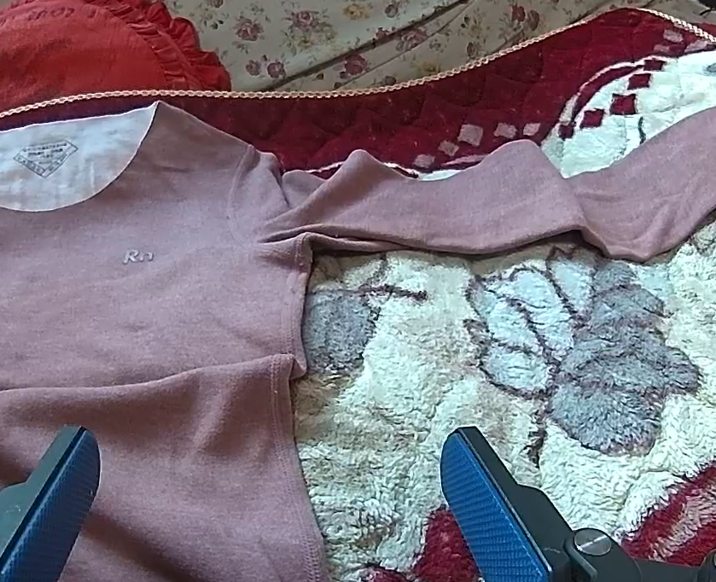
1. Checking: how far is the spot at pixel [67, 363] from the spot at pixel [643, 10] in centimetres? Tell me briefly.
Around 61.5 centimetres, point to point.
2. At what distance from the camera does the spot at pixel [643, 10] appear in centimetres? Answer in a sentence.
I'd estimate 45.1 centimetres.
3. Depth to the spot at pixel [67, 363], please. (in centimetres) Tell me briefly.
Around 24.3 centimetres.
